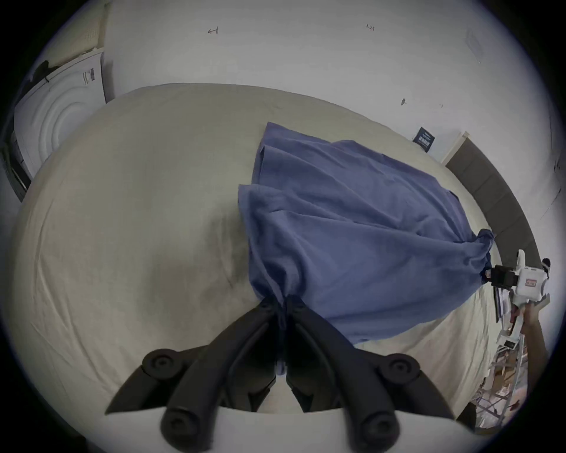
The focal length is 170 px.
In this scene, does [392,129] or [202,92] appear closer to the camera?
[202,92]

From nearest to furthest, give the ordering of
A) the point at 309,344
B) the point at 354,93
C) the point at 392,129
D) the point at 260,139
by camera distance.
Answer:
the point at 309,344
the point at 260,139
the point at 354,93
the point at 392,129

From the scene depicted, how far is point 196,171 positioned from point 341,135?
13.24 inches

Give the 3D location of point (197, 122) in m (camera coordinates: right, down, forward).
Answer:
(-0.165, -0.202, 0.252)

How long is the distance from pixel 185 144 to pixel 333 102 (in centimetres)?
75.1

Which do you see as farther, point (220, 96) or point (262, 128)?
point (220, 96)

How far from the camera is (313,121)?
363 millimetres

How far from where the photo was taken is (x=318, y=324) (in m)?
0.073

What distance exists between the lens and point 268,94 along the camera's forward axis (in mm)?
469

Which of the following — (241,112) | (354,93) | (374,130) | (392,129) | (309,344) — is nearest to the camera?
(309,344)

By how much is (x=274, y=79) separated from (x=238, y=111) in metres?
0.472

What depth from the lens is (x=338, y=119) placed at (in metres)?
0.447

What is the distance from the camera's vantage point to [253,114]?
0.312m

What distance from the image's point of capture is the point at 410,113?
613 millimetres

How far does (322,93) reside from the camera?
609 millimetres

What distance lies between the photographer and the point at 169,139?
0.208m

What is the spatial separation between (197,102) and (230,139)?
252 millimetres

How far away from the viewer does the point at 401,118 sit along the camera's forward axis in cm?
65.7

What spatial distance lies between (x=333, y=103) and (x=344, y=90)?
3.55 inches

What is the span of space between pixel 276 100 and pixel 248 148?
0.349m

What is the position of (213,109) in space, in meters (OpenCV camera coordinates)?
(-0.162, -0.272, 0.301)

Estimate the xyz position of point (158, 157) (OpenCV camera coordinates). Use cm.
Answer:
(-18.1, -10.2, 18.3)

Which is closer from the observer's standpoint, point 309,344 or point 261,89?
point 309,344
